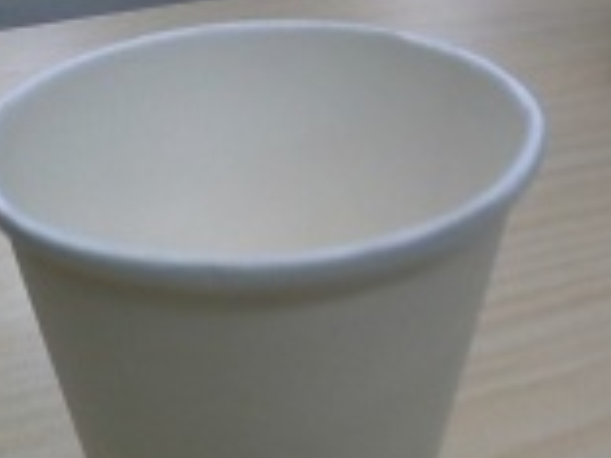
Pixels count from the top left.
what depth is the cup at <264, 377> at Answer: about 3.8 inches
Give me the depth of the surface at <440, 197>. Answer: about 5.4 inches
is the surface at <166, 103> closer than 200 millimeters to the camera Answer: yes
